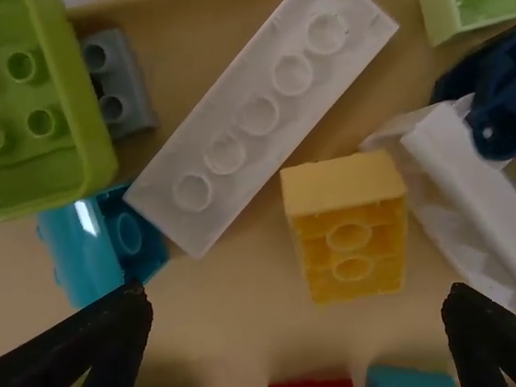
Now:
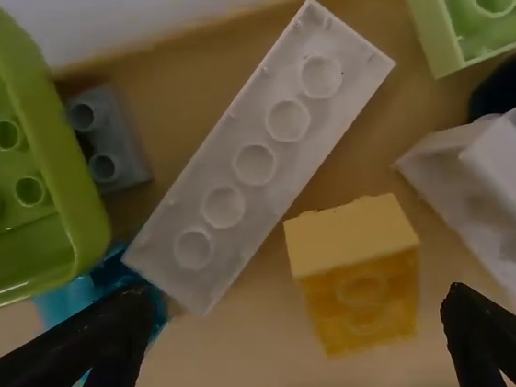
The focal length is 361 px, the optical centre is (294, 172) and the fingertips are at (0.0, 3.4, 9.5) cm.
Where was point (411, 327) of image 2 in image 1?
[396, 283]
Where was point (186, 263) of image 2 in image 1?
[185, 205]
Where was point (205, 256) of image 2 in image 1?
[204, 200]
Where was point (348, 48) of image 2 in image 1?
[353, 8]
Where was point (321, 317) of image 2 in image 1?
[311, 261]
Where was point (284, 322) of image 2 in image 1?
[274, 271]
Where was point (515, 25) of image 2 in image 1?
out of view
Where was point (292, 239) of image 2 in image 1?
[288, 184]
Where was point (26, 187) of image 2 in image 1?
[36, 120]
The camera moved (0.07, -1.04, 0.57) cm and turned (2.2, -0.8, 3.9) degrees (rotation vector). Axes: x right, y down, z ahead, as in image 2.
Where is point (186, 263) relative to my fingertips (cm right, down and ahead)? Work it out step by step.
Same point in image 1: (185, 205)
Lens distortion: small
Without the rotation = (185, 205) rotated by (-2.2, 0.8, -3.9) degrees = (193, 226)
Shift in y = 226 − 263 = -37 px
Pixels from centre = 226 − 172 = 54 px
Depth = (focal length × move down − pixels from centre × move ahead) ÷ shift = (361 × (-1.04) − 54 × 0.57) ÷ (-37) = (-375.44 − 30.78) ÷ (-37) = -406.22 ÷ (-37) = 11.0 cm
Right of the camera = (x − centre x) × depth ÷ focal length = (186 − 294) × 11.0 ÷ 361 = -3.3 cm
Down from the camera = (y − centre y) × depth ÷ focal length = (263 − 172) × 11.0 ÷ 361 = 2.8 cm
Offset = (right, down, depth) − fingertips = (-3.3, 2.8, 11.0) − (0.0, 3.4, 9.5) = (-3.3, -0.6, 1.5) cm
If I closed now, would that point be between the fingertips? no
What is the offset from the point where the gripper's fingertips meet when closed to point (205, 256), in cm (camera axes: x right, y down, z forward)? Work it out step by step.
Same point in image 1: (204, 200)
Lens distortion: small
Without the rotation = (204, 200) rotated by (-2.2, 0.8, -3.9) degrees = (212, 220)
Shift in y = 220 − 256 = -36 px
Pixels from centre = 220 − 172 = 48 px
Depth = (focal length × move down − pixels from centre × move ahead) ÷ shift = (361 × (-1.04) − 48 × 0.57) ÷ (-36) = (-375.44 − 27.36) ÷ (-36) = -402.8 ÷ (-36) = 11.2 cm
Right of the camera = (x − centre x) × depth ÷ focal length = (205 − 294) × 11.2 ÷ 361 = -2.8 cm
Down from the camera = (y − centre y) × depth ÷ focal length = (256 − 172) × 11.2 ÷ 361 = 2.6 cm
Offset = (right, down, depth) − fingertips = (-2.8, 2.6, 11.2) − (0.0, 3.4, 9.5) = (-2.8, -0.8, 1.7) cm
If I closed now, would that point be between the fingertips? no
